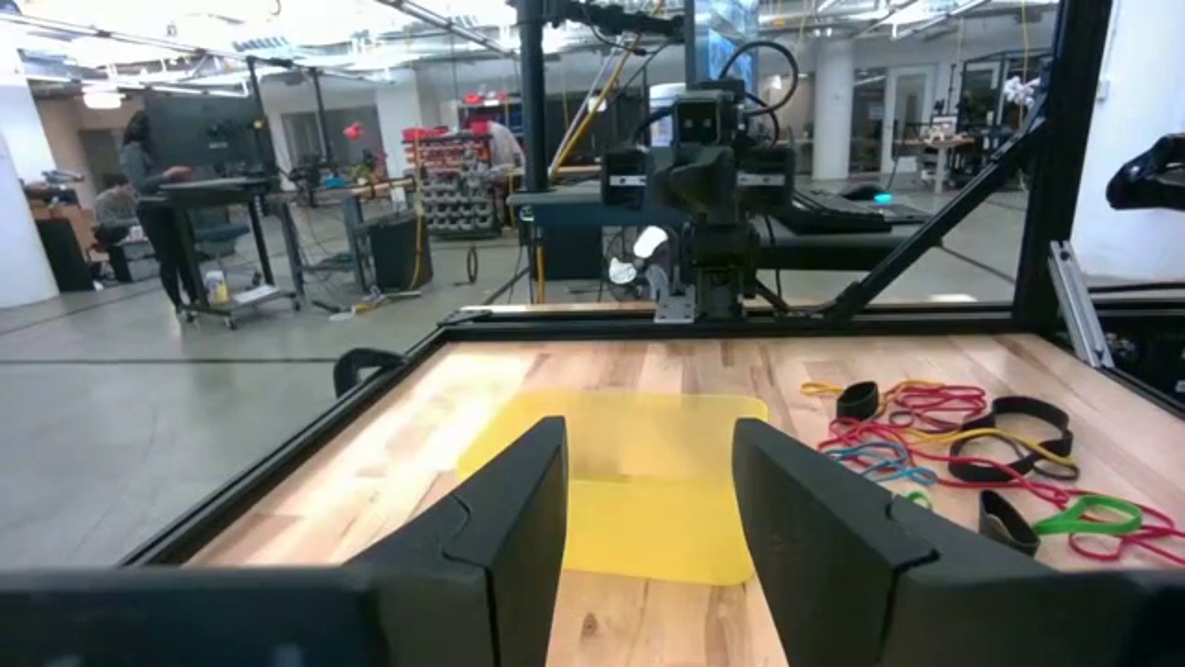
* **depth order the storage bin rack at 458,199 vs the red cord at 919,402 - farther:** the storage bin rack
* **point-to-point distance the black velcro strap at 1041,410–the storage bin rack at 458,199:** 402.0 centimetres
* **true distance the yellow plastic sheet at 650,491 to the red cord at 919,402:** 29.1 centimetres
